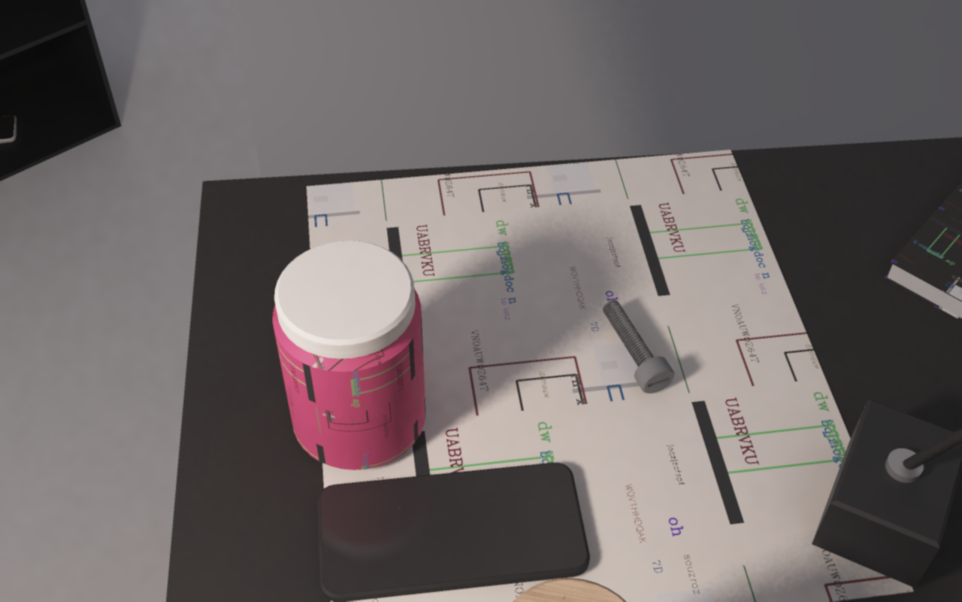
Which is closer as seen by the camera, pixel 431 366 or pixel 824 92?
pixel 431 366

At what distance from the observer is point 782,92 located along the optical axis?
51.66 inches

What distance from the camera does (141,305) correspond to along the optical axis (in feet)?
6.241

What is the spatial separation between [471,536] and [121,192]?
5.245ft

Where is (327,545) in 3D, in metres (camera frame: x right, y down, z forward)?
(-0.085, 0.135, 0.643)

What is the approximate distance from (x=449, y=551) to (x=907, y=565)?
248 millimetres

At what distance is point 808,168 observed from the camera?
0.863 metres

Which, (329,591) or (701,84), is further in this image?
(701,84)

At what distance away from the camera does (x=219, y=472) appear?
2.244ft

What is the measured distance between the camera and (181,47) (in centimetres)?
235.4

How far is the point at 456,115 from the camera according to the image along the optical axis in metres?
1.291

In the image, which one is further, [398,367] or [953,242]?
[953,242]

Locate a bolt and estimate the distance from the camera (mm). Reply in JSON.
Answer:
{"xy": [648, 365], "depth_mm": 711}

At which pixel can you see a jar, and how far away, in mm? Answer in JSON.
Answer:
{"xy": [351, 354], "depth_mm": 601}

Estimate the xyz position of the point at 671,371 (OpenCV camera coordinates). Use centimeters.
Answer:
(11.7, 4.3, 71.2)

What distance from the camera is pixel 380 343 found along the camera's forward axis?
0.604 metres

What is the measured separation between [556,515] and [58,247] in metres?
1.548

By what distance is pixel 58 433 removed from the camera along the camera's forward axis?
1.736 metres

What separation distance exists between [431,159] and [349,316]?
2.463 ft
